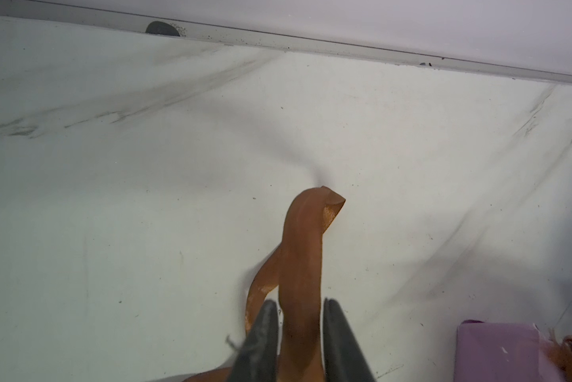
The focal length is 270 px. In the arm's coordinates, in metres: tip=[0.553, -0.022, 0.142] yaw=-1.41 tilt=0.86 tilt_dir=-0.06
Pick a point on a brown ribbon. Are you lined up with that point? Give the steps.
Brown ribbon: at (301, 332)
Going straight down, the gripper lands at: (305, 314)
Gap right in the image ≈ -0.005 m
Gap up in the image ≈ -0.003 m
Image right, in the arm's axes = (cos(yaw), sin(yaw)) = (cos(-1.41), sin(-1.41)) = (0.160, -0.987)
Image up, in the arm's axes = (-sin(yaw), cos(yaw)) = (0.987, 0.160)
Move = gap right × image right + gap up × image up = -0.005 × (0.160, -0.987) + (-0.003) × (0.987, 0.160) = (-0.004, 0.004) m
New position = tip + move = (0.553, -0.022) + (-0.004, 0.004) = (0.549, -0.018) m
Length of the move = √((-0.004)² + 0.004²) = 0.006 m
Lined up (within 0.02 m)? 0.006 < 0.02, so yes
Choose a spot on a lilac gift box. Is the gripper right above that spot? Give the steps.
Lilac gift box: at (505, 372)
Going straight down, the gripper lands at: (305, 314)
Gap right in the image ≈ 0.154 m
Gap up in the image ≈ -0.045 m
Image right, in the arm's axes = (cos(yaw), sin(yaw)) = (cos(-1.41), sin(-1.41)) = (0.160, -0.987)
Image up, in the arm's axes = (-sin(yaw), cos(yaw)) = (0.987, 0.160)
Move = gap right × image right + gap up × image up = 0.154 × (0.160, -0.987) + (-0.045) × (0.987, 0.160) = (-0.020, -0.159) m
New position = tip + move = (0.553, -0.022) + (-0.020, -0.159) = (0.533, -0.181) m
Length of the move = √((-0.020)² + (-0.159)²) = 0.160 m
Lined up (within 0.02 m)? 0.160 ≥ 0.02, so no
